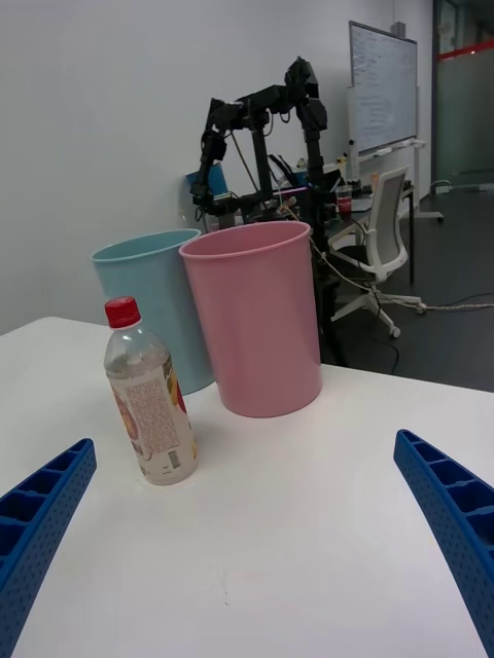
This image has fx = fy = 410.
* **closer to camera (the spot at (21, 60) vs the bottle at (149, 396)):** The bottle at (149, 396).
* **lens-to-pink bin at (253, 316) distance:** 1.5 feet.
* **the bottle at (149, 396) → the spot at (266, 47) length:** 9.5 feet.
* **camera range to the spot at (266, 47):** 8.5 feet.
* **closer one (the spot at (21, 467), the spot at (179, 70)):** The spot at (21, 467).
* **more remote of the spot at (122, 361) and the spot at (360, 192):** The spot at (360, 192).
